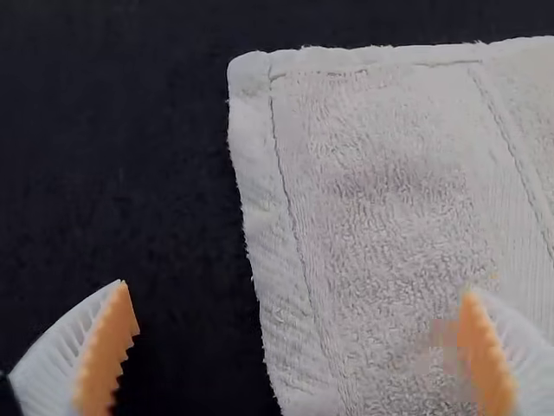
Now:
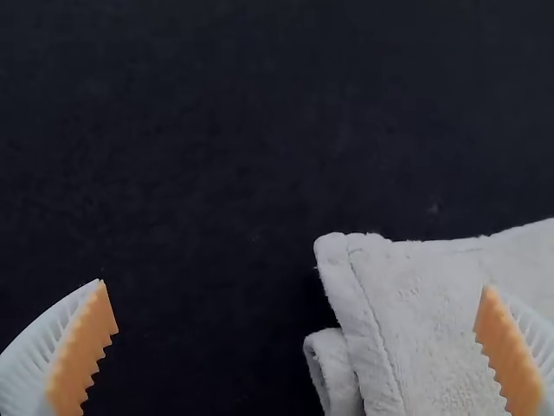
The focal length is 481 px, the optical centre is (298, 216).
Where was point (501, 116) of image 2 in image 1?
out of view
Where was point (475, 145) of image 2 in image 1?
out of view
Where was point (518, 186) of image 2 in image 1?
out of view
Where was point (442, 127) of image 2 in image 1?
out of view
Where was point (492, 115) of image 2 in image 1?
out of view
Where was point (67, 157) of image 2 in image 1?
out of view
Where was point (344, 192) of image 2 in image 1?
out of view
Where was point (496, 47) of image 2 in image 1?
out of view
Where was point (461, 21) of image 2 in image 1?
out of view
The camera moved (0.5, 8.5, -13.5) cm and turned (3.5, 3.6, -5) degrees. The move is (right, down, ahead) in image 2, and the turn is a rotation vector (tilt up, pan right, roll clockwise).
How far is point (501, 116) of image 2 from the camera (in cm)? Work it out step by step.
In image 1: out of view, so can't triangulate
Estimated depth ~ 27.2 cm
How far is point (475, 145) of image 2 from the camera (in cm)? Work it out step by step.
In image 1: out of view, so can't triangulate
Estimated depth ~ 25.7 cm
